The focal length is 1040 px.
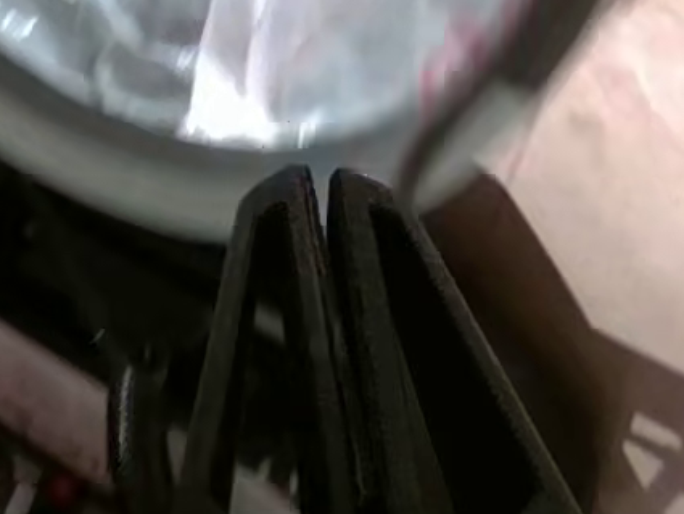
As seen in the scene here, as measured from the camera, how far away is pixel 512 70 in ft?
0.786

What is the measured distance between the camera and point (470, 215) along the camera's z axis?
2.036 feet

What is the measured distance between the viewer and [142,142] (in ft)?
0.941

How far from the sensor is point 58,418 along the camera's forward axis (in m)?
0.462

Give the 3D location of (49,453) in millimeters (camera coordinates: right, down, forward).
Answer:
(-142, 94, 490)

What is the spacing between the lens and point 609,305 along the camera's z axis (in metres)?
0.616

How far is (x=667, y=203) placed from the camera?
0.551m

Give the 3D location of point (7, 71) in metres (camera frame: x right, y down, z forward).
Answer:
(-0.099, -0.054, 0.295)

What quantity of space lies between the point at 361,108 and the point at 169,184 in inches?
2.39

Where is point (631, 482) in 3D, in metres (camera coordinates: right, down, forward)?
(0.187, 0.148, 0.706)

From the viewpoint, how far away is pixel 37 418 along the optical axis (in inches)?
18.68

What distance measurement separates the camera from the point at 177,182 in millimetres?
282

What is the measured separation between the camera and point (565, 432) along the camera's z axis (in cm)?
68.8
